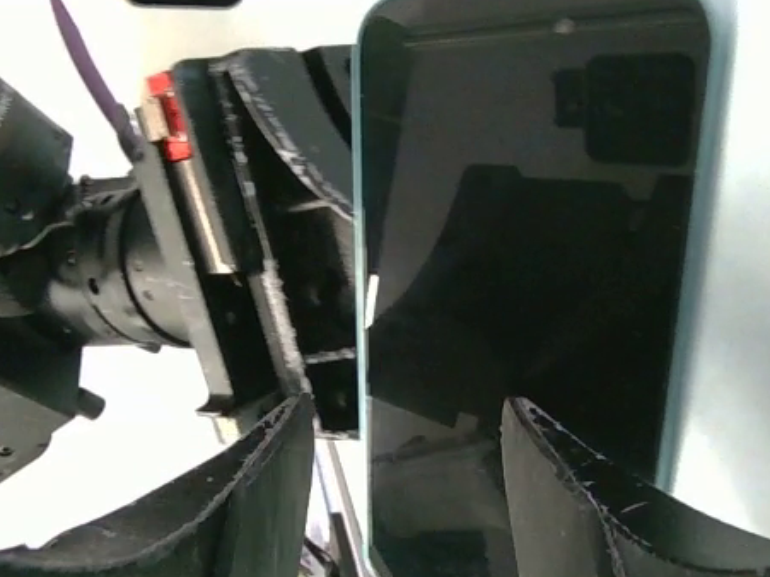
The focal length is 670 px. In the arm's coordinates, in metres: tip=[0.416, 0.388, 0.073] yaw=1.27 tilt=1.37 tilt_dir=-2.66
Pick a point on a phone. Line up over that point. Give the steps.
Phone: pixel (530, 116)
Going straight down, the gripper lands at: (435, 403)
Offset right in the image ≈ 0.019 m
Offset up in the image ≈ 0.060 m
Image right, in the arm's axes = (cos(yaw), sin(yaw)) = (cos(1.27), sin(1.27)) = (0.296, 0.955)
Image up, in the arm's axes = (-sin(yaw), cos(yaw)) = (-0.955, 0.296)
Move = offset right × image right + offset up × image up = 0.019 × (0.296, 0.955) + 0.060 × (-0.955, 0.296) = (-0.052, 0.036) m
Target = tip + move = (0.416, 0.388) + (-0.052, 0.036) = (0.364, 0.424) m
Length of the move = √((-0.052)² + 0.036²) = 0.063 m
Lined up already (within 0.02 m)? 0.063 ≥ 0.02, so no
